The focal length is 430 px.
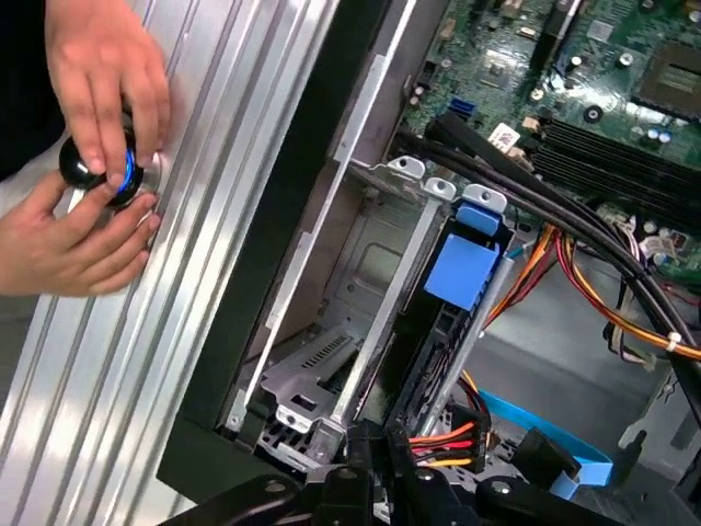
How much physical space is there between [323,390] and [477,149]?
6.18 inches

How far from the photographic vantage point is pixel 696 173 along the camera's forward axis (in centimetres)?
27.1

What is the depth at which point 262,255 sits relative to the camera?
17.9 centimetres

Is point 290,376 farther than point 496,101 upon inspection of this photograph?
No

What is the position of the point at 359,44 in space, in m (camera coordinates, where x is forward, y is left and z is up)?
(0.166, -0.004, 0.086)

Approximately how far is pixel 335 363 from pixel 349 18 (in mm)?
185

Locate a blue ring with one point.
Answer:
[129,169]

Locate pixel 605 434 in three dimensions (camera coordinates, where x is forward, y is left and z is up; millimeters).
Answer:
(310, -184, -120)

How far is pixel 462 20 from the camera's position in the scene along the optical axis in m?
0.30

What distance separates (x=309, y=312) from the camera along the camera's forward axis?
0.32 metres

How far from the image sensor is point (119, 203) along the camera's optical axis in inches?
14.71

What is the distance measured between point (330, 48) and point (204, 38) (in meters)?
0.26

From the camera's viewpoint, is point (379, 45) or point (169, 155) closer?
point (379, 45)

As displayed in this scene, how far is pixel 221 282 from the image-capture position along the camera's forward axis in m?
0.38

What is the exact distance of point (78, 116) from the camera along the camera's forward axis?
319 mm

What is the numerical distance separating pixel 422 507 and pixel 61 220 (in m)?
0.36

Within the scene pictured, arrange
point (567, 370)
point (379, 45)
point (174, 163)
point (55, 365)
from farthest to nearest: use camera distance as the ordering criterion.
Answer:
point (55, 365) → point (174, 163) → point (567, 370) → point (379, 45)

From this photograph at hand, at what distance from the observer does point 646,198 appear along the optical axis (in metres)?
0.28
